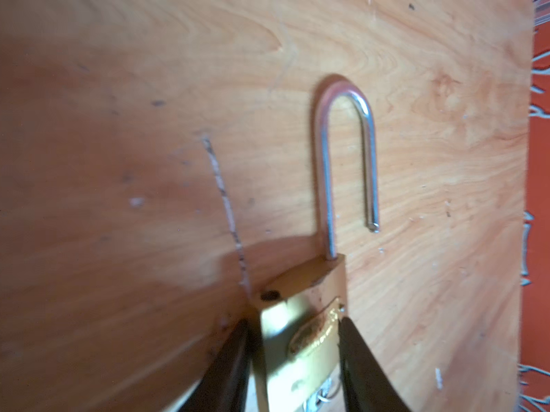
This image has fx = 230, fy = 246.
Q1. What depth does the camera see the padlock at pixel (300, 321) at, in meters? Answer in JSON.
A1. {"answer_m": 0.094}

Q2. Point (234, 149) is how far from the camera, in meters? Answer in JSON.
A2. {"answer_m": 0.091}

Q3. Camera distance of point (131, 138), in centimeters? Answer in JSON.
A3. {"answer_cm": 7.4}

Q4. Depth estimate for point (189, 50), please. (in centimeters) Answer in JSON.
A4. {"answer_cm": 8.0}

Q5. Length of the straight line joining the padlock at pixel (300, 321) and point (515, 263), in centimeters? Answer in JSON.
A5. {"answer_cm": 50.9}

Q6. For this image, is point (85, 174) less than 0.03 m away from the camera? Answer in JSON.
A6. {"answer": false}

